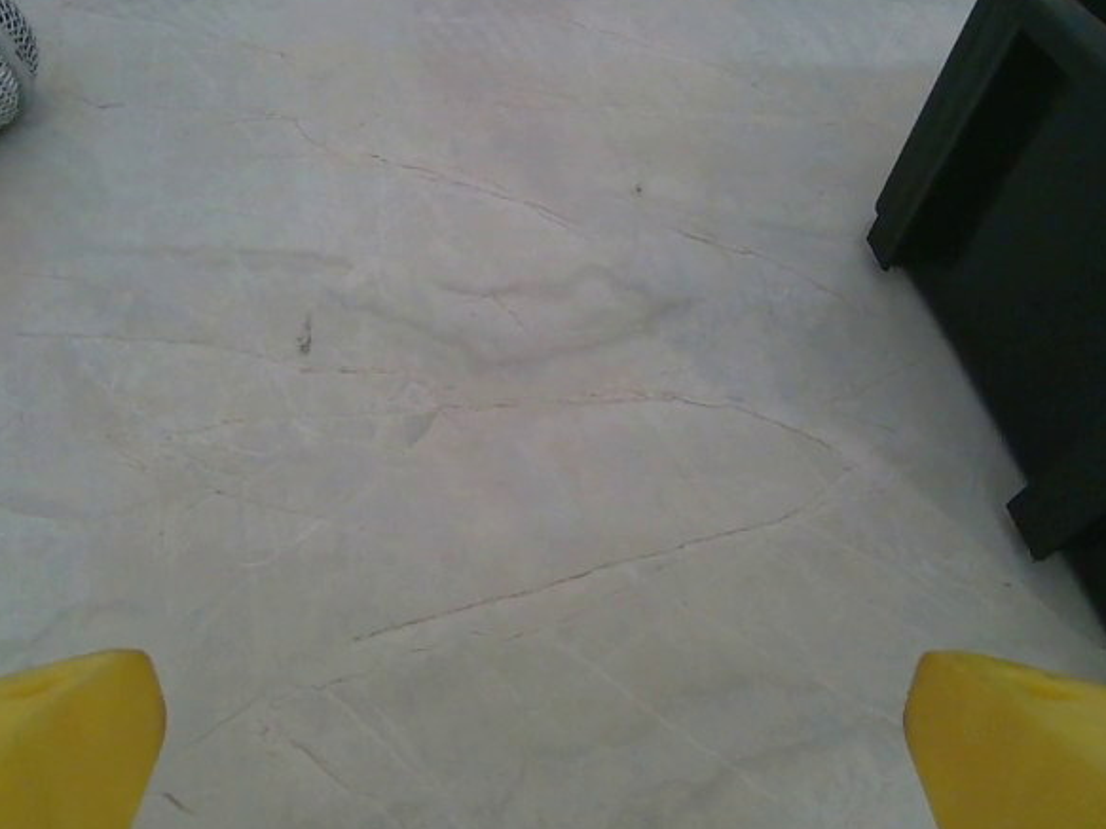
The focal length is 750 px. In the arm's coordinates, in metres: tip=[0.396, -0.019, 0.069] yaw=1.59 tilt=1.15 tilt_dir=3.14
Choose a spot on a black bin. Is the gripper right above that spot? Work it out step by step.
Black bin: at (1013, 202)
Spot straight below the gripper: (518, 793)
Offset right in the image: about 0.112 m
Offset up in the image: about 0.114 m
Image right, in the arm's axes = (cos(yaw), sin(yaw)) = (cos(1.59), sin(1.59)) = (-0.019, 1.000)
Image up, in the arm's axes = (-sin(yaw), cos(yaw)) = (-1.000, -0.019)
Move = offset right * image right + offset up * image up = 0.112 * (-0.019, 1.000) + 0.114 * (-1.000, -0.019) = (-0.116, 0.110) m
New position = tip + move = (0.396, -0.019) + (-0.116, 0.110) = (0.280, 0.091) m
Length of the move = sqrt((-0.116)^2 + 0.110^2) = 0.160 m
Lined up (within 0.02 m)? 0.160 >= 0.02, so no
